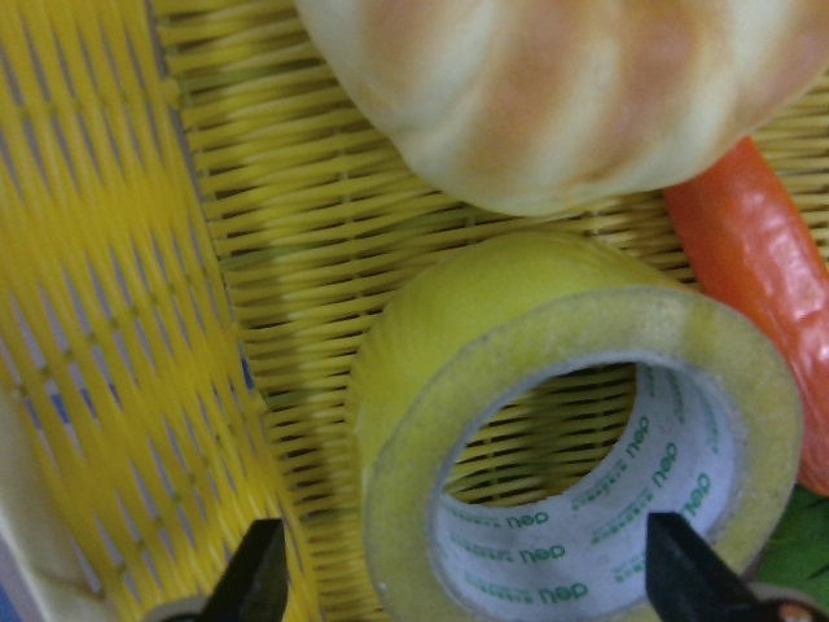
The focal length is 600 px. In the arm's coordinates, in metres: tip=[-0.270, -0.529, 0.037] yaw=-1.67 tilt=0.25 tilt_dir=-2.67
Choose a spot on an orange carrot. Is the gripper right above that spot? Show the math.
Orange carrot: at (764, 297)
Going straight down, the gripper lands at: (461, 527)
Error right in the image ≈ 0.082 m
Error up in the image ≈ 0.056 m
Image right, in the arm's axes = (cos(yaw), sin(yaw)) = (cos(-1.67), sin(-1.67)) = (-0.099, -0.995)
Image up, in the arm's axes = (-sin(yaw), cos(yaw)) = (0.995, -0.099)
Move = error right · image right + error up · image up = 0.082 · (-0.099, -0.995) + 0.056 · (0.995, -0.099) = (0.048, -0.087) m
Goal = tip + move = (-0.270, -0.529) + (0.048, -0.087) = (-0.222, -0.616) m
Distance to move = √(0.048² + (-0.087)²) = 0.099 m
Lined up (within 0.02 m)? 0.099 ≥ 0.02, so no
